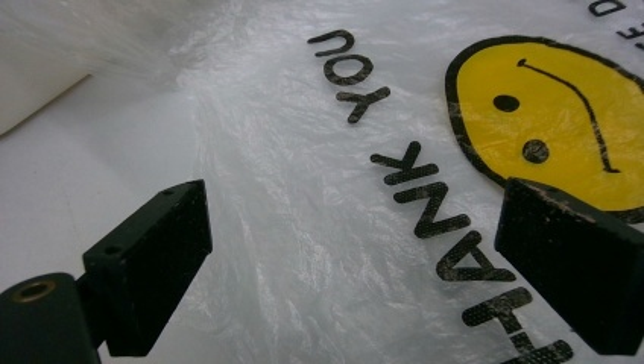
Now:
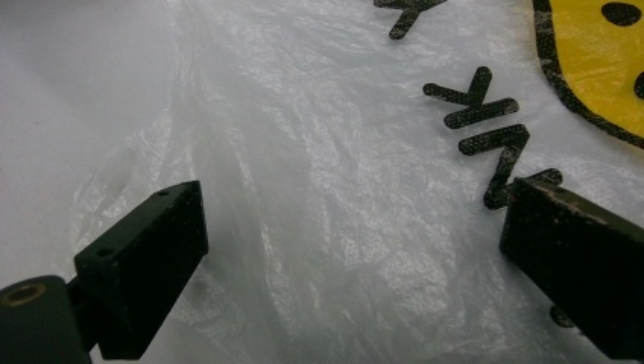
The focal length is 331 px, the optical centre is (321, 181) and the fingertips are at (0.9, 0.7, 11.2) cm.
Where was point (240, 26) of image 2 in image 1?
[241, 117]
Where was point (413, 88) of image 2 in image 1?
[363, 158]
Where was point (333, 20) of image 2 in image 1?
[307, 110]
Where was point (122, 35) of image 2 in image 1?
[157, 126]
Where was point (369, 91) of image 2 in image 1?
[332, 161]
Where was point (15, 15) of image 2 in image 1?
[81, 112]
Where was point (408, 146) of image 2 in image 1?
[357, 198]
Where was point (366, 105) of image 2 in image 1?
[329, 171]
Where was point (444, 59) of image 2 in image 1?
[386, 137]
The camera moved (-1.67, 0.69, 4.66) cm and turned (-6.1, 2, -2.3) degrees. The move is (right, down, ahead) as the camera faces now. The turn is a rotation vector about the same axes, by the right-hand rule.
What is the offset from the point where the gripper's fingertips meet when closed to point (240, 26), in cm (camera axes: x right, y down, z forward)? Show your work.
Match in image 1: (241, 117)
Lens distortion: small
Corrected for the turn = (241, 117) rotated by (6.1, -2, 2.3) degrees = (230, 75)
Shift in y = 75 - 26 = 49 px
Pixels from centre = 75 - 181 = -106 px
Depth = (focal length · move down - pixels from centre · move ahead) / shift = (331 · 0.69 - (-106) · 4.66) / 49 = (228.39 - (-493.96)) / 49 = 722.35 / 49 = 14.7 cm
Right of the camera = (x - centre x) · depth / focal length = (240 - 321) · 14.7 / 331 = -3.6 cm
Down from the camera = (y - centre y) · depth / focal length = (26 - 181) · 14.7 / 331 = -6.9 cm
From the fingertips = (right, down, depth) - fingertips = (-3.6, -6.9, 14.7) - (0.9, 0.7, 11.2) = (-4.5, -7.6, 3.5) cm
Between the fingers? no
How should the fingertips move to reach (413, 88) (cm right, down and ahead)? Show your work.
Match in image 1: (363, 158)
Lens distortion: small
Corrected for the turn = (363, 158) rotated by (6.1, -2, 2.3) degrees = (353, 124)
Shift in x = 353 - 413 = -60 px
Pixels from centre = 353 - 321 = 32 px
Depth = (focal length · move right - pixels from centre · move ahead) / shift = (331 · (-1.67) - 32 · 4.66) / (-60) = (-552.77 - 149.12) / (-60) = -701.89 / (-60) = 11.7 cm
Right of the camera = (x - centre x) · depth / focal length = (413 - 321) · 11.7 / 331 = 3.3 cm
Down from the camera = (y - centre y) · depth / focal length = (88 - 181) · 11.7 / 331 = -3.3 cm
From the fingertips = (right, down, depth) - fingertips = (3.3, -3.3, 11.7) - (0.9, 0.7, 11.2) = (2.4, -4.0, 0.5) cm
Between the fingers? no
